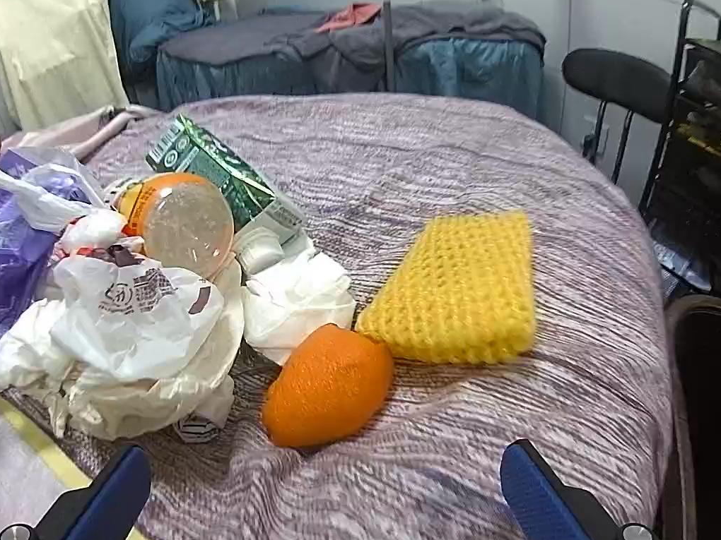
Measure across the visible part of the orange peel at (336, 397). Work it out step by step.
Real size ≈ 4.9 cm
Opposite edges: (284, 364), (372, 420)
Size in the image = √((372 − 284)² + (420 − 364)²) = 104 px
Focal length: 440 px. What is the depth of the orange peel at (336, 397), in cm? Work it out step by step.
Distance = focal length × real size ÷ size in the image = 440 × 4.9 ÷ 104 = 20.7 cm
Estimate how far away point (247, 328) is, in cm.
23.1
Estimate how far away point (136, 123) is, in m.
0.632
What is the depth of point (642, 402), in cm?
15.3
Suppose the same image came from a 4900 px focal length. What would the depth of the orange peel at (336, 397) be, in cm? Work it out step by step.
Distance = focal length × real size ÷ size in the image = 4900 × 4.9 ÷ 104 = 230.9 cm
